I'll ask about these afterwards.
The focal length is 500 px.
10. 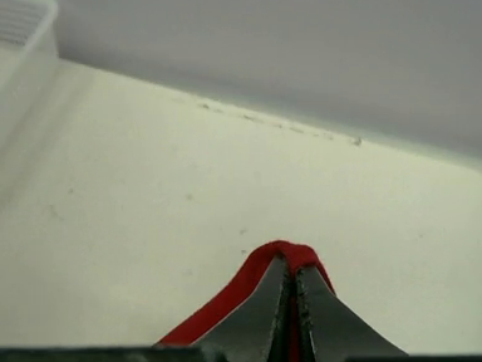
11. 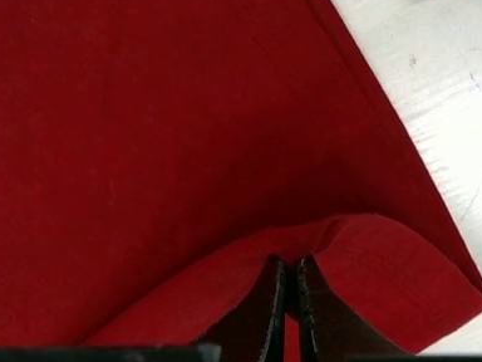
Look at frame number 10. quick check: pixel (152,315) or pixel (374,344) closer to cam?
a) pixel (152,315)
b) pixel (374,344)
b

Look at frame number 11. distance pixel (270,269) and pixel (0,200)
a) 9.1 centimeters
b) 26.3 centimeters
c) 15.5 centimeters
c

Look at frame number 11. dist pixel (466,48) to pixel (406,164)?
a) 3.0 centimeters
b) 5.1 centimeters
b

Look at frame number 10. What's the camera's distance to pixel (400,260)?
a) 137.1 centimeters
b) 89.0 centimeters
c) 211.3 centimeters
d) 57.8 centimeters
d

